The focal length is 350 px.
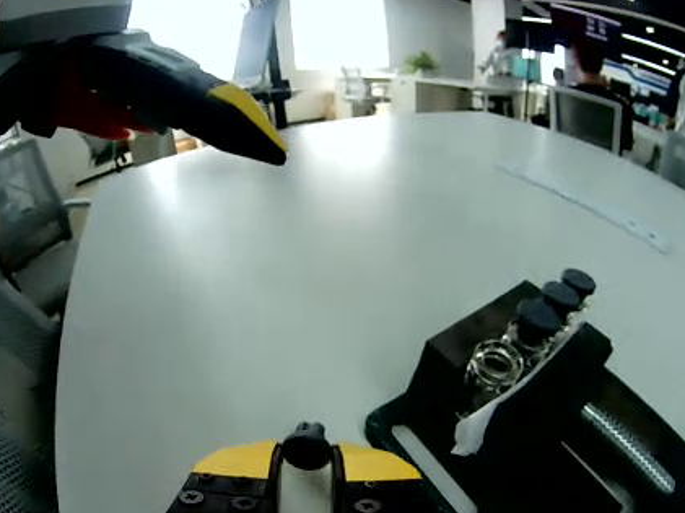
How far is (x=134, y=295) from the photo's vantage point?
0.24 m

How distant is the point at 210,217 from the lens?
35.1 centimetres

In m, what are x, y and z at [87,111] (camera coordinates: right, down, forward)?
(-0.150, -0.093, 0.154)

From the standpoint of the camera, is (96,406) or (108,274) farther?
(108,274)

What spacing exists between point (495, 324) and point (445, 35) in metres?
6.48

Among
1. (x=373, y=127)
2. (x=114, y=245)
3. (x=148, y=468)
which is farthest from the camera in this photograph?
(x=373, y=127)

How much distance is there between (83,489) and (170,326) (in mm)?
124

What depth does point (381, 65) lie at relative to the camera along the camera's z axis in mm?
4818

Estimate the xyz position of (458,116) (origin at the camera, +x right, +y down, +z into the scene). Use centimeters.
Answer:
(35.4, -42.0, 94.1)

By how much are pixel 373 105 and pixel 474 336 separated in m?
4.50

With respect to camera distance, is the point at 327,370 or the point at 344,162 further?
the point at 344,162

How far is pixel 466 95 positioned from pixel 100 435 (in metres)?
4.54

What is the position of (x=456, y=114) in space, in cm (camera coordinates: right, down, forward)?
(35.8, -43.5, 96.4)

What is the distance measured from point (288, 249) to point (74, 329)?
7.42 inches

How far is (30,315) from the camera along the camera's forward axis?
0.595 ft

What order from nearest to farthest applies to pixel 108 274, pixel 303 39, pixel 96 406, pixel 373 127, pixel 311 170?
pixel 96 406
pixel 108 274
pixel 311 170
pixel 373 127
pixel 303 39

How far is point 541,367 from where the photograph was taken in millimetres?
118

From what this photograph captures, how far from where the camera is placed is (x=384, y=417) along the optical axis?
148 millimetres

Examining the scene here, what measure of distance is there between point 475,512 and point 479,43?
6.54 metres

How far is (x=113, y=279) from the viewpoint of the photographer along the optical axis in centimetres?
25.6

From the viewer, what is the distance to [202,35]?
3.37 m

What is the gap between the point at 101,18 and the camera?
0.12m

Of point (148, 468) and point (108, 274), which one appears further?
point (108, 274)
